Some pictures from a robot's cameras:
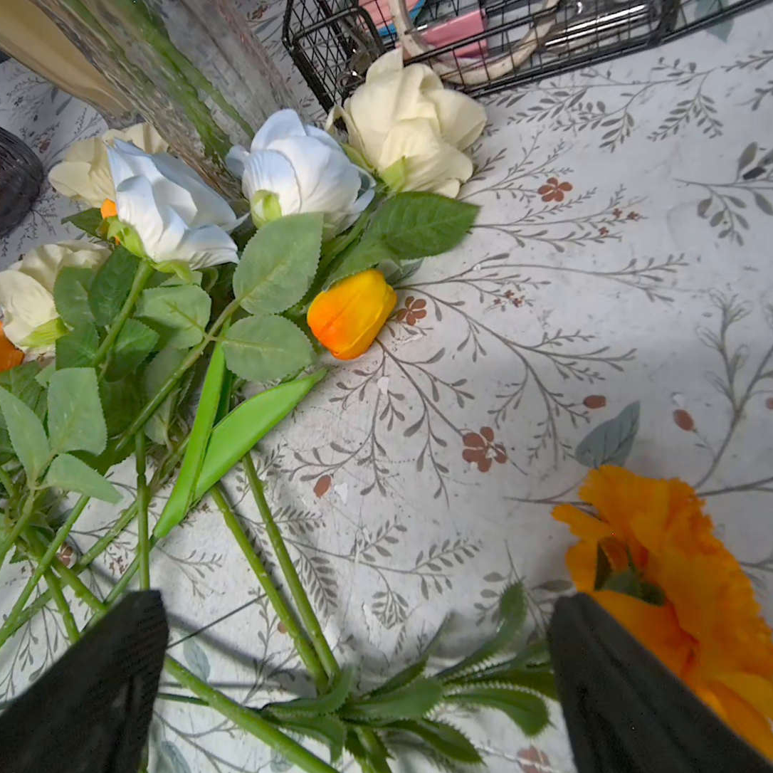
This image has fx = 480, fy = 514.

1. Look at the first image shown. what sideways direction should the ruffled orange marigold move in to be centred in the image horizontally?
left
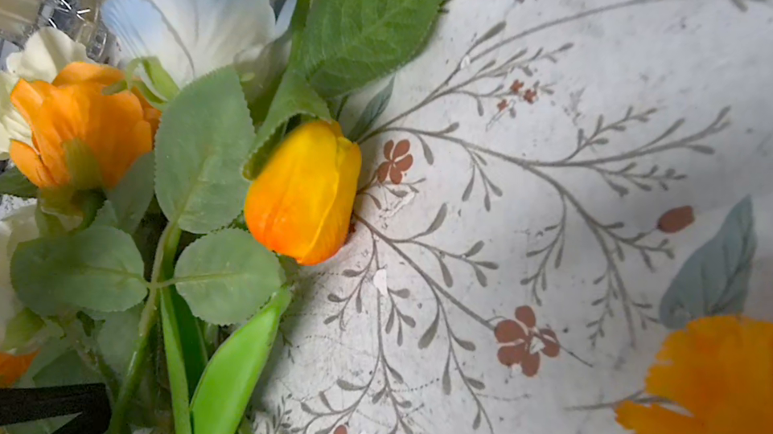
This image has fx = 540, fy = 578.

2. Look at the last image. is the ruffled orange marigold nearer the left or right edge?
left
